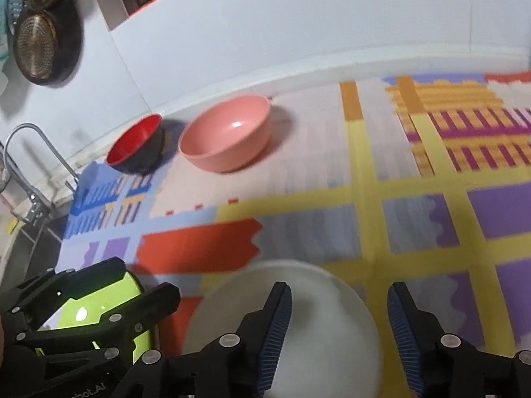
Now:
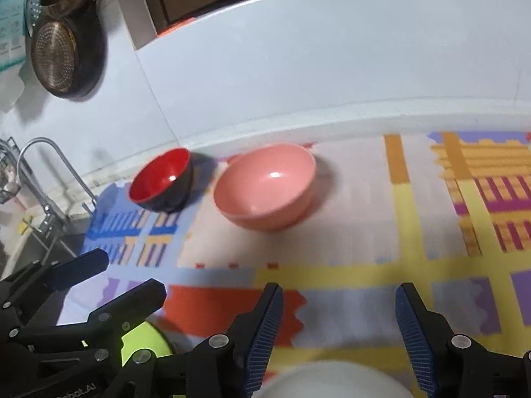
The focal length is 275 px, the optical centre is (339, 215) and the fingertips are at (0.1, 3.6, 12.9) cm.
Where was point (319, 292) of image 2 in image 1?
[274, 216]
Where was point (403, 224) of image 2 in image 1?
[355, 152]
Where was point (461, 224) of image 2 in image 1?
[413, 149]
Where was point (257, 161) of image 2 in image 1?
[219, 114]
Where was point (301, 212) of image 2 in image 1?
[260, 151]
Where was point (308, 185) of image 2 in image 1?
[262, 122]
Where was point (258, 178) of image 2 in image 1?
[221, 128]
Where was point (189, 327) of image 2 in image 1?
[158, 268]
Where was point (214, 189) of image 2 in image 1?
[181, 141]
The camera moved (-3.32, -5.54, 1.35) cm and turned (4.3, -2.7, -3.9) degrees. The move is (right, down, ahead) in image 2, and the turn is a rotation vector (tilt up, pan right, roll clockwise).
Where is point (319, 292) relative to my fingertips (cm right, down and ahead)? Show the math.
In image 1: (274, 216)
Lens distortion: small
Without the rotation = (274, 216) rotated by (-4.3, 2.7, 3.9) degrees = (287, 233)
Shift in y = 233 − 292 = -59 px
Pixels from centre = 233 − 215 = 18 px
Depth = (focal length × move down − pixels from centre × move ahead) / shift = (275 × (-5.54) − 18 × 1.35) / (-59) = (-1523.5 − 24.3) / (-59) = -1547.8 / (-59) = 26.2 cm
Right of the camera ≈ -1.9 cm
Down from the camera ≈ 7.5 cm
From the fingertips = (right, down, depth) − fingertips = (-1.9, 7.5, 26.2) − (0.1, 3.6, 12.9) = (-2.0, 3.9, 13.3) cm
Between the fingers? no
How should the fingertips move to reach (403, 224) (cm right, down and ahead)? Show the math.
In image 1: (355, 152)
Lens distortion: small
Without the rotation = (355, 152) rotated by (-4.3, 2.7, 3.9) degrees = (371, 175)
Shift in y = 175 − 224 = -49 px
Pixels from centre = 175 − 215 = -40 px
Depth = (focal length × move down − pixels from centre × move ahead) / shift = (275 × (-5.54) − (-40) × 1.35) / (-49) = (-1523.5 − (-54)) / (-49) = -1469.5 / (-49) = 30.0 cm
Right of the camera = (x − centre x) × depth / focal length = (403 − 339) × 30.0 / 275 = 7.0 cm
Down from the camera = (y − centre y) × depth / focal length = (224 − 215) × 30.0 / 275 = 1.0 cm
From the fingertips = (right, down, depth) − fingertips = (7.0, 1.0, 30.0) − (0.1, 3.6, 12.9) = (6.9, -2.6, 17.1) cm
Between the fingers? no
